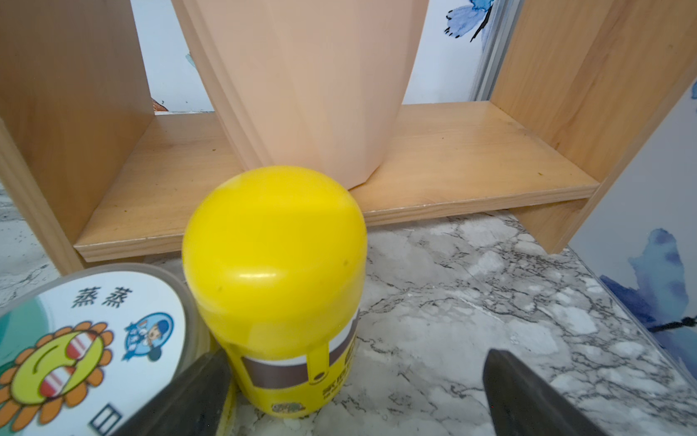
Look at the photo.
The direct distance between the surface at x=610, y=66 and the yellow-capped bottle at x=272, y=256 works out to 10.1 inches.
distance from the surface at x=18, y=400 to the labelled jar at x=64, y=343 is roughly 0.7 inches
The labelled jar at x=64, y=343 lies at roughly 3.9 inches from the camera.
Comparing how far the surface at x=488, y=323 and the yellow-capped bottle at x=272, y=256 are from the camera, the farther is the surface at x=488, y=323.
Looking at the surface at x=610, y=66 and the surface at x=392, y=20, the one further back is the surface at x=610, y=66.
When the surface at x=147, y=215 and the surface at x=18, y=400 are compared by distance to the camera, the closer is the surface at x=18, y=400.
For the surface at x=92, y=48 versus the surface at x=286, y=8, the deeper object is the surface at x=92, y=48.
